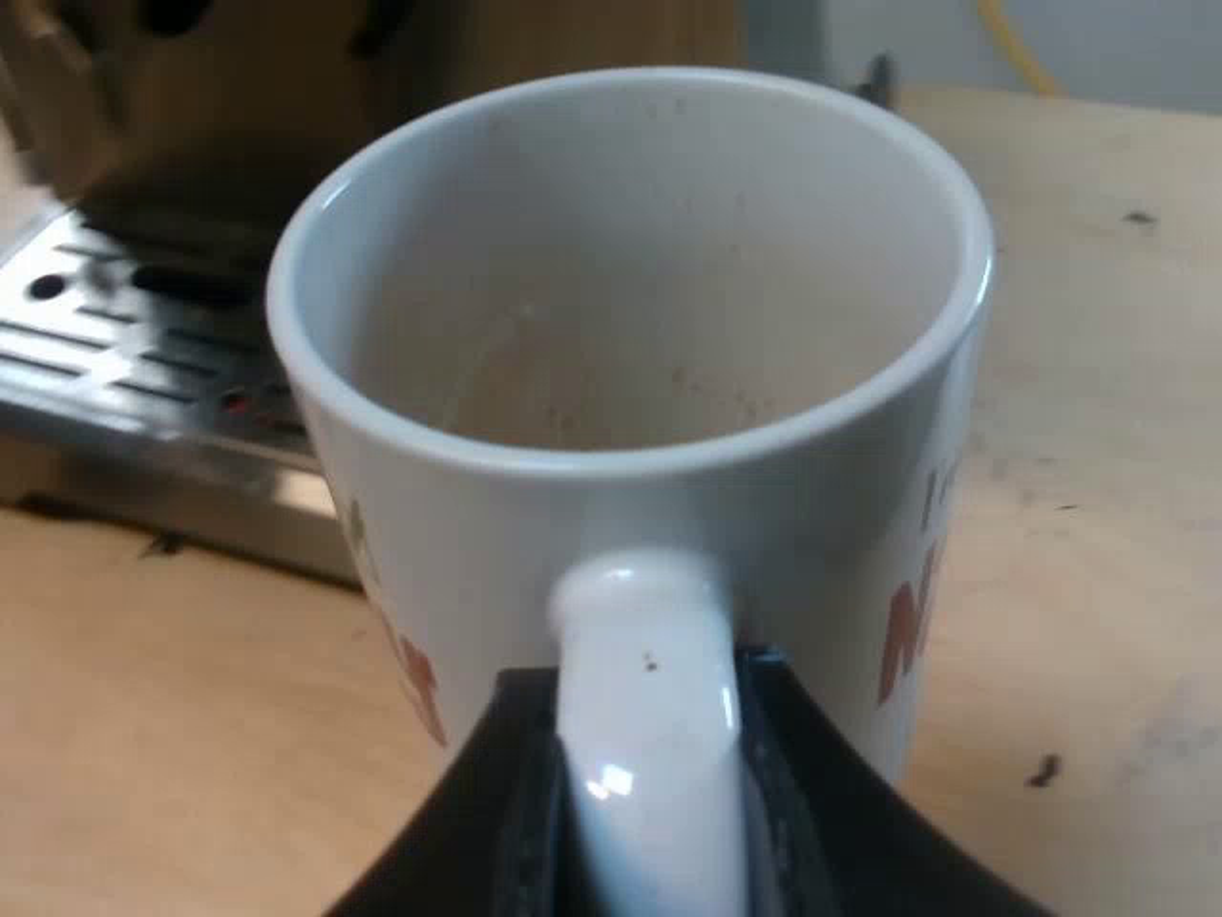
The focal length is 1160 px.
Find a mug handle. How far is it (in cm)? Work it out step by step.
Pixel: (646, 707)
Endpoints: (562, 741), (740, 729)
Apparent size = √((740 − 562)² + (741 − 729)²) = 178 px
Physical size ≈ 1.5 cm
Depth = focal length × physical size ÷ apparent size = 1160 × 1.5 ÷ 178 = 9.8 cm
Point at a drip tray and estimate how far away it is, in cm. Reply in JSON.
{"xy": [149, 415], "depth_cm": 40.9}
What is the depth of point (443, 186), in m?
0.156
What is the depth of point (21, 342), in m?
0.442
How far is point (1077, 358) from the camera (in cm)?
48.5
